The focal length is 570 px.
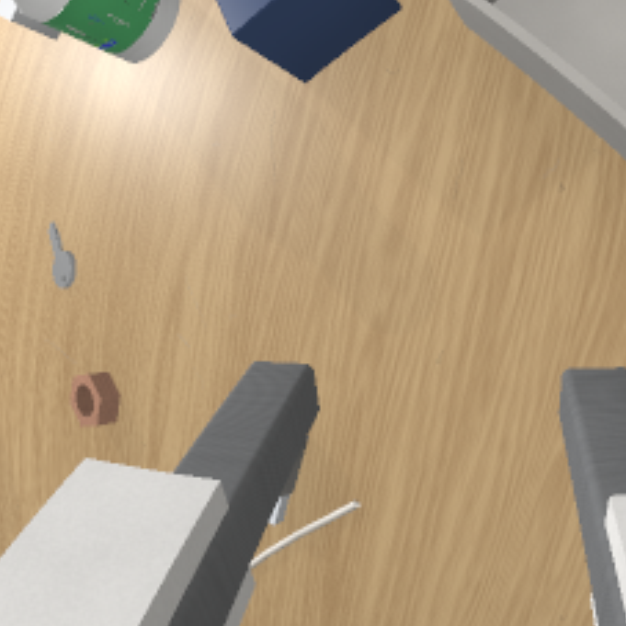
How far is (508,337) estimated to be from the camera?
7.17 inches

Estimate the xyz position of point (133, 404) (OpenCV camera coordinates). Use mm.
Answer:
(-92, 45, 280)

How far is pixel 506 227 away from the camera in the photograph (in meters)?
0.18

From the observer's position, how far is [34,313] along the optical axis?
1.086 feet

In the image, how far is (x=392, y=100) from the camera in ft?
0.67

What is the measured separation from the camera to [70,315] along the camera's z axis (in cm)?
30.9

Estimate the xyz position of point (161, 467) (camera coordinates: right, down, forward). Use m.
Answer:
(-0.077, 0.074, 0.271)

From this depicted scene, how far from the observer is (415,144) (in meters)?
0.20

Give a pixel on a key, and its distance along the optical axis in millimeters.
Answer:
(62, 263), 307 millimeters

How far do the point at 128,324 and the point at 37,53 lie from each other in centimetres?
21.9

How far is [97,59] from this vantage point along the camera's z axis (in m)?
0.30

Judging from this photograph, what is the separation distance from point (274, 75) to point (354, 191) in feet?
0.23

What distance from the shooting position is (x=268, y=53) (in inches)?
7.79

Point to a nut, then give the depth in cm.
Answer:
(103,398), 27.5 cm
